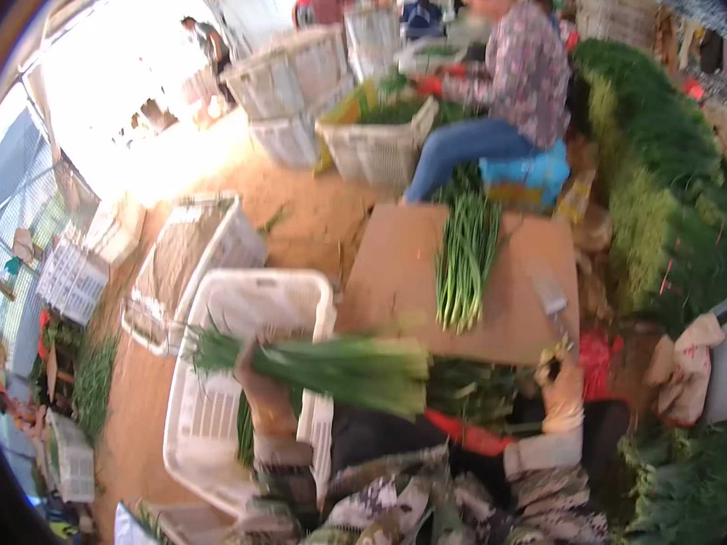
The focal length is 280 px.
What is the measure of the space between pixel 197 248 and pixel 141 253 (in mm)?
1395

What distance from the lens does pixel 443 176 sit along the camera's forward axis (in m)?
0.882

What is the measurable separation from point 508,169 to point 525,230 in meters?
0.343

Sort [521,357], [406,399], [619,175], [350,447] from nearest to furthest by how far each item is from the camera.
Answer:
1. [406,399]
2. [350,447]
3. [521,357]
4. [619,175]

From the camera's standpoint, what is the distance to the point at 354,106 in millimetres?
1268

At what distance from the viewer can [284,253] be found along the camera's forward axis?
1.237m

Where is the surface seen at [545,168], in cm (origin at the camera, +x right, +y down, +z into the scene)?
(66.7, -39.1, 82.6)

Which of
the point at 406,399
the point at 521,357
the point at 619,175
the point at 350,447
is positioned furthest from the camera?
the point at 619,175

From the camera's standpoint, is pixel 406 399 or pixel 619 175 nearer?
pixel 406 399

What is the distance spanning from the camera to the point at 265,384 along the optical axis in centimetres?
38.0

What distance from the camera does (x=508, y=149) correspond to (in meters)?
0.799

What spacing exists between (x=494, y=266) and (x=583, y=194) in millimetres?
653

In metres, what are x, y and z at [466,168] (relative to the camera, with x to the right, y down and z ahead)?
(0.419, -0.434, 1.044)

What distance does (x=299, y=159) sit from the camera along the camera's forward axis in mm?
1521

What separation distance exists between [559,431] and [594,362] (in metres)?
0.582

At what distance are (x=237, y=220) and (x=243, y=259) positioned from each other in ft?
0.580

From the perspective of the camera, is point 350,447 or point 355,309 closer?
point 350,447

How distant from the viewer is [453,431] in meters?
0.498

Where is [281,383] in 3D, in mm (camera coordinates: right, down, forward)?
(-130, 172, 399)

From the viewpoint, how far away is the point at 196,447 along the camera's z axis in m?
0.649

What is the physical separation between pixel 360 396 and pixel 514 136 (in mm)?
910

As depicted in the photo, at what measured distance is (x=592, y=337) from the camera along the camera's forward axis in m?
0.681
